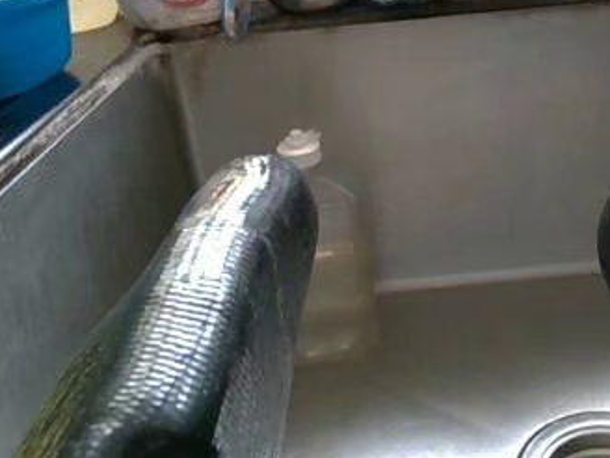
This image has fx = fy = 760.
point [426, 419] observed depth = 19.3 in
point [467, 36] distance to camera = 19.9 in
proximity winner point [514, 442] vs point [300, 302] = Point [300, 302]
